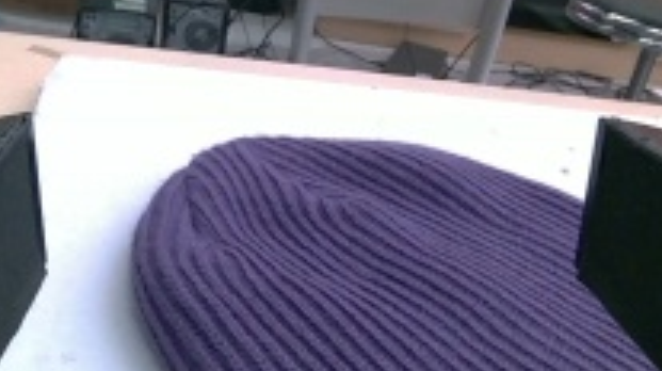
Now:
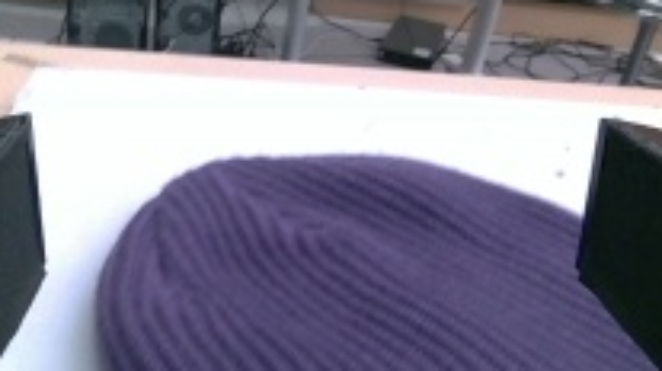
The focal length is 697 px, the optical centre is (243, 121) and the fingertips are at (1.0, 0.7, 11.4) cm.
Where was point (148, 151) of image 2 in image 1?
[173, 132]
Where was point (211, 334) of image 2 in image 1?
[243, 280]
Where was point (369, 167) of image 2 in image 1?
[386, 149]
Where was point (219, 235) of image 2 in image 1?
[246, 200]
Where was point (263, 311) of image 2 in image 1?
[290, 266]
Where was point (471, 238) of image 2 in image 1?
[483, 216]
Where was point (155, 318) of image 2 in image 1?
[190, 264]
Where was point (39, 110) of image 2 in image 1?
[61, 96]
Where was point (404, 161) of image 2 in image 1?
[419, 146]
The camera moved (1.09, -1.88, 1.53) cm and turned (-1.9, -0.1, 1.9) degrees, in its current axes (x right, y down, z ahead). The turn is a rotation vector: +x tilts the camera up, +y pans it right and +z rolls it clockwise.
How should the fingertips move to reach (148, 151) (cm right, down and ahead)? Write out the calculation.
Same point in image 1: (173, 132)
Lens distortion: small
Without the rotation = (173, 132) rotated by (1.9, 0.1, -1.9) degrees = (174, 111)
Disparity in y = 111 - 151 = -40 px
Pixels from centre = 111 - 121 = -10 px
Depth = (focal length * move down - pixels from centre * move ahead) / disparity = (697 * (-1.88) - (-10) * 1.53) / (-40) = (-1310.36 - (-15.3)) / (-40) = -1295.06 / (-40) = 32.4 cm
Right of the camera = (x - centre x) * depth / focal length = (148 - 243) * 32.4 / 697 = -4.4 cm
Down from the camera = (y - centre y) * depth / focal length = (151 - 121) * 32.4 / 697 = 1.4 cm
From the fingertips = (right, down, depth) - fingertips = (-4.4, 1.4, 32.4) - (1.0, 0.7, 11.4) = (-5.4, 0.7, 21.0) cm
Would closing now pinch that exact spot? no
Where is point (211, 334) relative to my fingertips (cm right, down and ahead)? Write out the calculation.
Same point in image 1: (243, 280)
Lens distortion: small
Without the rotation = (243, 280) rotated by (1.9, 0.1, -1.9) degrees = (249, 256)
Disparity in y = 256 - 334 = -78 px
Pixels from centre = 256 - 121 = 135 px
Depth = (focal length * move down - pixels from centre * move ahead) / disparity = (697 * (-1.88) - 135 * 1.53) / (-78) = (-1310.36 - 206.55) / (-78) = -1516.91 / (-78) = 19.4 cm
Right of the camera = (x - centre x) * depth / focal length = (211 - 243) * 19.4 / 697 = -0.9 cm
Down from the camera = (y - centre y) * depth / focal length = (334 - 121) * 19.4 / 697 = 5.9 cm
From the fingertips = (right, down, depth) - fingertips = (-0.9, 5.9, 19.4) - (1.0, 0.7, 11.4) = (-1.9, 5.2, 8.0) cm
Would closing now pinch that exact spot? no
